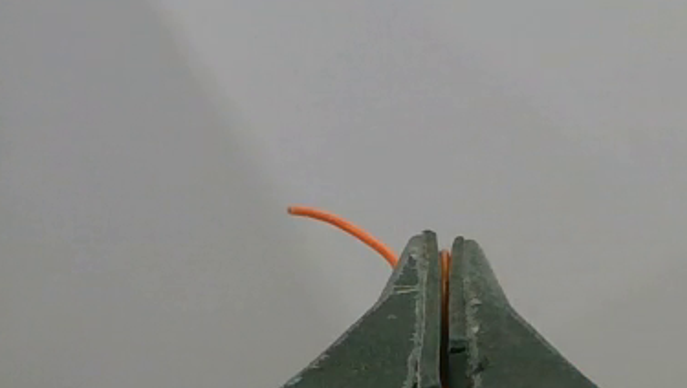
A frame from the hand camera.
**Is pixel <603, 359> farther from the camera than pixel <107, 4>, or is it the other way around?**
pixel <603, 359>

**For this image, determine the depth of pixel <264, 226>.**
58.7 centimeters

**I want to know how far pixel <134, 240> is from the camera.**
58.1 centimeters

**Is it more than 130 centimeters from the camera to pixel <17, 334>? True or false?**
false

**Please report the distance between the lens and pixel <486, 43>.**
55.9 centimeters

